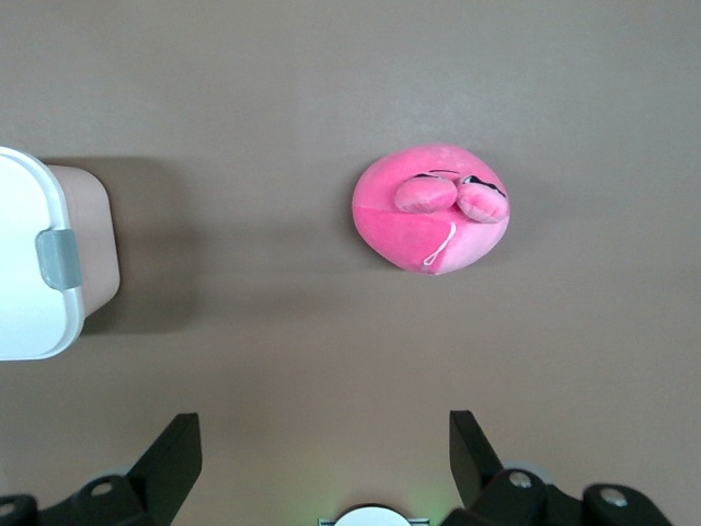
Operator: Does the hot-pink plush toy appear on the left or right relative to the tool tip?
Robot: right
Operator: Estimate how far from the lens the hot-pink plush toy is. I need it in inches.
Robot: approximately 15.6 in
Operator: From the wrist camera's point of view, how high or low is the hot-pink plush toy relative to the gripper's aim, in inches?
Robot: up 3.5 in
